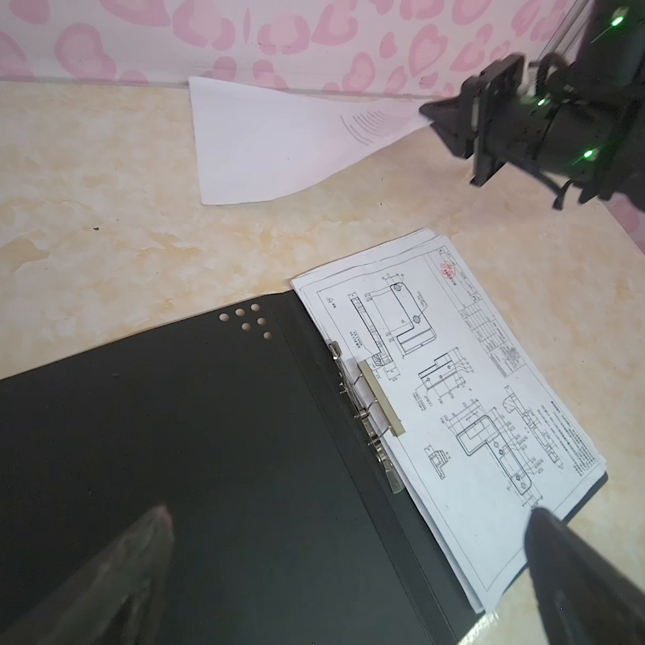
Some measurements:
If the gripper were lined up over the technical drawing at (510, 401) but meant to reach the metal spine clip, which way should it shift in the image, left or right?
left
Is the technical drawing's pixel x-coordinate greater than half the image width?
yes
